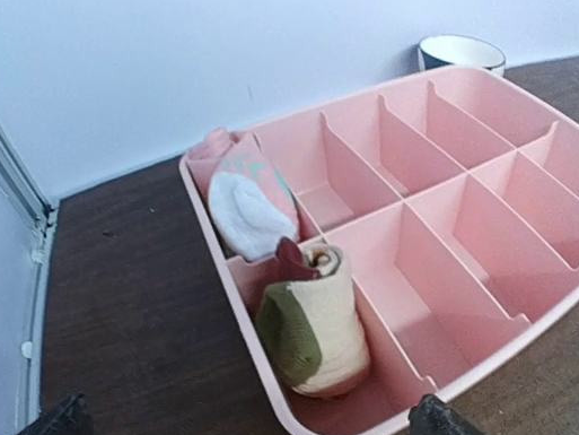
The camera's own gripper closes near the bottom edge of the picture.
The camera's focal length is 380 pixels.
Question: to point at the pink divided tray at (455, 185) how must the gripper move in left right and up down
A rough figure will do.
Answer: The offset is 0.14 m right and 0.01 m up.

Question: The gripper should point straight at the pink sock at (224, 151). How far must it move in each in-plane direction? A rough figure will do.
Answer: Just 0.02 m left and 0.03 m up.

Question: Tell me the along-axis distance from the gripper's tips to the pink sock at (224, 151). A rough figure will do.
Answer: Close to 0.18 m.

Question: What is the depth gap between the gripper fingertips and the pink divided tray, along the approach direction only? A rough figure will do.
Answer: Something like 0.17 m.

